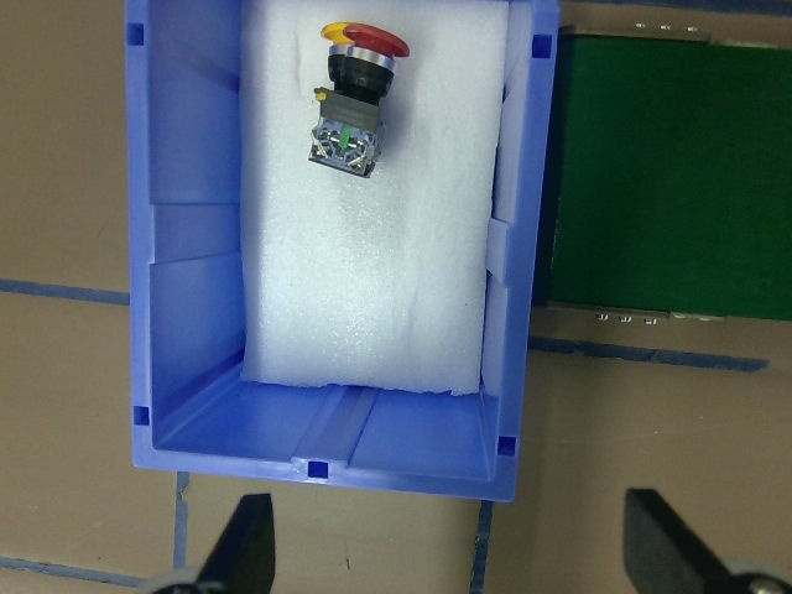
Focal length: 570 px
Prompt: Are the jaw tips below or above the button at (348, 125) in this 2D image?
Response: below

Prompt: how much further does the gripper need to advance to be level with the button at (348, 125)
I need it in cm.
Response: 17.8cm

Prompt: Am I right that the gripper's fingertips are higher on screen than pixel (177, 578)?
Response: yes

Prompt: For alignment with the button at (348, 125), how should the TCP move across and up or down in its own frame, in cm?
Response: 4.2cm left / 13.6cm up

